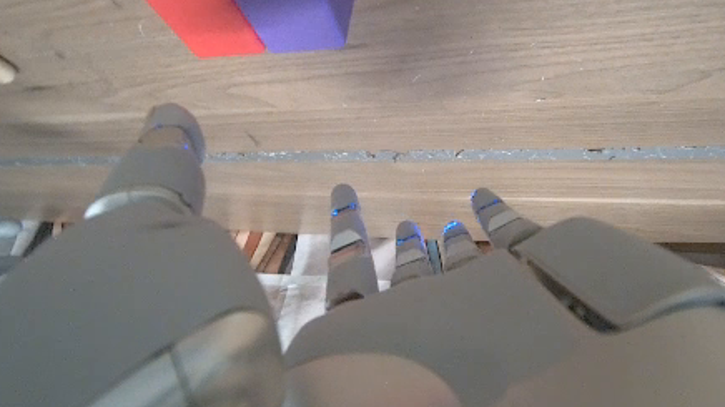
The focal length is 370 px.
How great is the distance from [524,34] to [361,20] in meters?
0.092

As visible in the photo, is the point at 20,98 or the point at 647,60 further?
the point at 20,98

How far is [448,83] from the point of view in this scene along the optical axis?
0.804ft

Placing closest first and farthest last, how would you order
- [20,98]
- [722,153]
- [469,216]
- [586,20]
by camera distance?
1. [586,20]
2. [722,153]
3. [20,98]
4. [469,216]

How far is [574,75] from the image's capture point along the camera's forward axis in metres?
0.219

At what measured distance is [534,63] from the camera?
0.216m

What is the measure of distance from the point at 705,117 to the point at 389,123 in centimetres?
22.0

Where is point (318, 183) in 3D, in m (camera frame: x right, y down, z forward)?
(-0.049, -0.022, 0.434)

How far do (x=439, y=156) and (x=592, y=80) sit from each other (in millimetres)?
141

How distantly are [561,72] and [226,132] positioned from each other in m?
0.282

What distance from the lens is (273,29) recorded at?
164 millimetres

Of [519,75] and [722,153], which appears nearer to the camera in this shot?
[519,75]

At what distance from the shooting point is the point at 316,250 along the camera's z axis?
0.632 metres

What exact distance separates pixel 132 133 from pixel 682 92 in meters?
0.462

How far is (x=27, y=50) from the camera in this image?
11.40 inches

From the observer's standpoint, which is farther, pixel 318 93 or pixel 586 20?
pixel 318 93

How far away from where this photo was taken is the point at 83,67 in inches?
11.65

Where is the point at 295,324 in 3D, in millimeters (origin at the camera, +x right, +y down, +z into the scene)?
(-102, 173, 597)

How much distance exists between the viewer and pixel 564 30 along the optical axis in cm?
19.1

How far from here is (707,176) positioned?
11.63 inches

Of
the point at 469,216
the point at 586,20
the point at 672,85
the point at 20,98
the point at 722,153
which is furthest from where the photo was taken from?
the point at 469,216

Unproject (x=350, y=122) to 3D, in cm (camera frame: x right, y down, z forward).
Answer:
(-0.9, -6.2, 30.6)

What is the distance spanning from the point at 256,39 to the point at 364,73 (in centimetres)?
9.4
